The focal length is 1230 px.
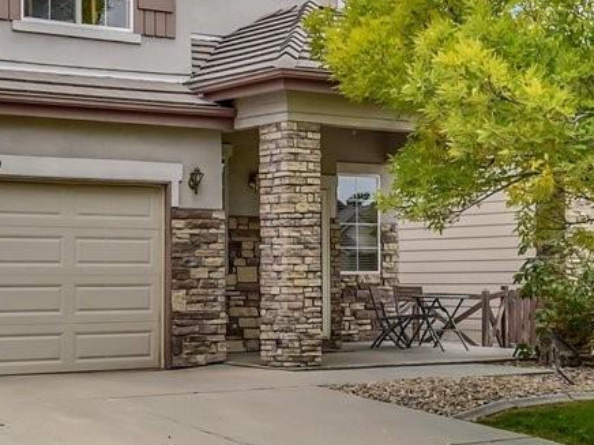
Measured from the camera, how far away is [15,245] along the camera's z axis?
13.2 m

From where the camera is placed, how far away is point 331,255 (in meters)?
18.2

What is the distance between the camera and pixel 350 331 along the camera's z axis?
18.4m

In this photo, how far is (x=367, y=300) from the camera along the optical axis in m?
18.6

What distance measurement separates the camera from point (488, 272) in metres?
22.7

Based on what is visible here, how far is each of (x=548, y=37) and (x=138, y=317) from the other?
635cm

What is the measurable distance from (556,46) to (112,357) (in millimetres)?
6640

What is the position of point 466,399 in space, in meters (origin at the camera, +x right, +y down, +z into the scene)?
(1.64, 1.75, 12.51)

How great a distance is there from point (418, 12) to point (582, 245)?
3.32 metres

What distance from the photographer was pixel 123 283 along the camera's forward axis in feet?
46.4

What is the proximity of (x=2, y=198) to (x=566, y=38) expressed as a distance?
627cm

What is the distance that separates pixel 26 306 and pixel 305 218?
3.37m

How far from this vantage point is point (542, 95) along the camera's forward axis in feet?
28.6

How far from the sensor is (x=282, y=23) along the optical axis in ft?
52.8

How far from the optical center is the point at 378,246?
18.9m

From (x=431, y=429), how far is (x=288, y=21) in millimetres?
6989

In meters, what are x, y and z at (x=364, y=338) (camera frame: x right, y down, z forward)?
(0.96, 1.71, 18.54)

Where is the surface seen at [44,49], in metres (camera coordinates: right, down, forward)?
(-2.93, -2.01, 14.07)
